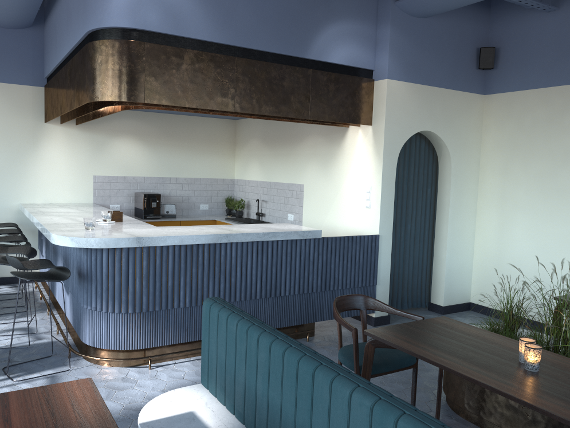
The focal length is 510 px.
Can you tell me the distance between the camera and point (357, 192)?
5810mm

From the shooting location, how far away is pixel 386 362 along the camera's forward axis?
328 cm

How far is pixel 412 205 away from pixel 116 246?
11.9ft

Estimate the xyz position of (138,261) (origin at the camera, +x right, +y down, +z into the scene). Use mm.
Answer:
(-1198, 388, 4149)

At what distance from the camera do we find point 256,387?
2.33 metres

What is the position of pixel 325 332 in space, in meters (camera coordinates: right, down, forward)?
(0.43, 1.24, 5.32)

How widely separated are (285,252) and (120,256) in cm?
154

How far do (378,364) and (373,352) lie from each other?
309 mm

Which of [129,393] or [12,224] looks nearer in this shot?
[129,393]

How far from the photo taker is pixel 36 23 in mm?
6786

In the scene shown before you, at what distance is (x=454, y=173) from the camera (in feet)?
19.9

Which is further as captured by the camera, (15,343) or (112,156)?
(112,156)

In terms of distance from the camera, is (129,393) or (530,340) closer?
(530,340)

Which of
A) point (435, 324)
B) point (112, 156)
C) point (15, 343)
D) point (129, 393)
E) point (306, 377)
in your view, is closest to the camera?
point (306, 377)

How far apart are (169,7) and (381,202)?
2.85 meters

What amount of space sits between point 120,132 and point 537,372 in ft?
21.4

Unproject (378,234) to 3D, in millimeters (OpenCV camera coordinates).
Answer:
(1014, 224, 5516)

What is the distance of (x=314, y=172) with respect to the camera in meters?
6.53

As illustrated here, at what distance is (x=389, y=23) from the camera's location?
5337 millimetres

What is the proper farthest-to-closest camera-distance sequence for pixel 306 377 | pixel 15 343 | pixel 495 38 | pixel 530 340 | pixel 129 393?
pixel 495 38, pixel 15 343, pixel 129 393, pixel 530 340, pixel 306 377

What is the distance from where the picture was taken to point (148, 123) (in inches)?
303

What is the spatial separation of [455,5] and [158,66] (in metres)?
3.00

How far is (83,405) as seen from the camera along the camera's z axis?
1952 mm
